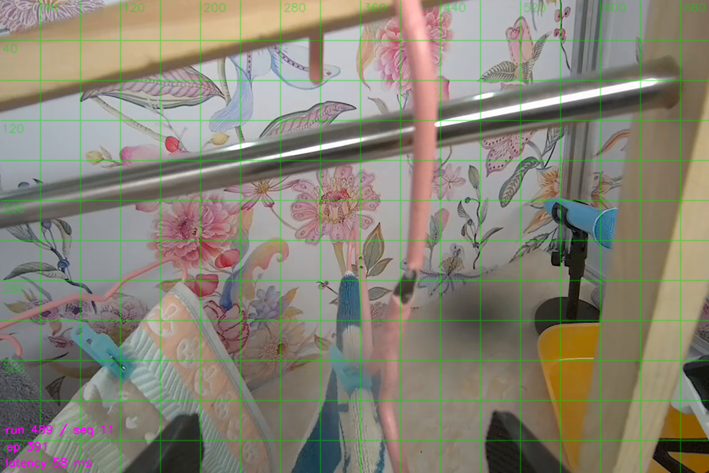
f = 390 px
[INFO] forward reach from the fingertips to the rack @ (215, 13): 3 cm
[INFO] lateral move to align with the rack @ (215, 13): 3 cm left
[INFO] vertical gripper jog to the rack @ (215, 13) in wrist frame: 9 cm up
